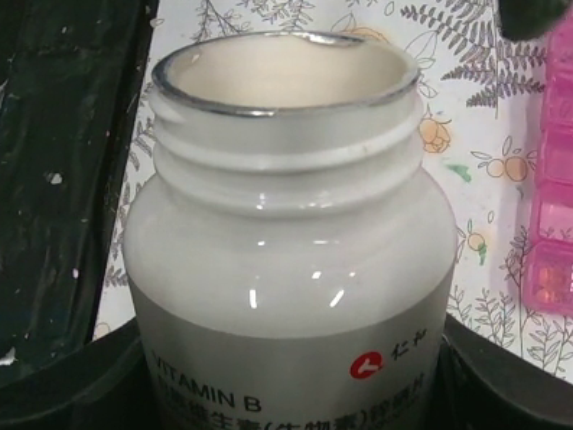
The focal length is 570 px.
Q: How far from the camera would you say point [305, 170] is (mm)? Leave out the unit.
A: 64
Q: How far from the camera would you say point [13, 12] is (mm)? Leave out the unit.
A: 327
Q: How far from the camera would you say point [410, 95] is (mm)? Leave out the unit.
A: 68
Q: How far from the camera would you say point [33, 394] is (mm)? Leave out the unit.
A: 78
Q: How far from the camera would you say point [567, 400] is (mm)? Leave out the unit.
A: 72
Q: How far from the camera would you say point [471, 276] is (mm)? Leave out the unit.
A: 263
